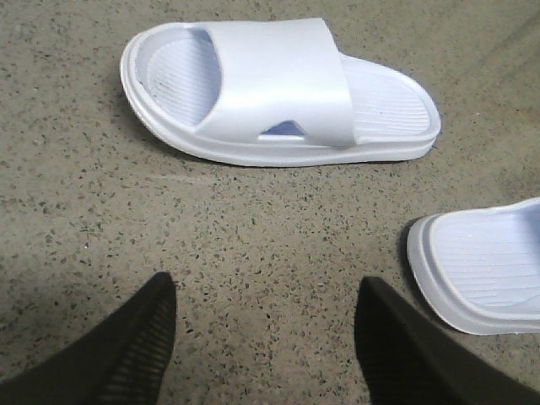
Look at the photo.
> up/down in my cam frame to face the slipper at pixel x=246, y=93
Up
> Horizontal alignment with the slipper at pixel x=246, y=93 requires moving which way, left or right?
Left
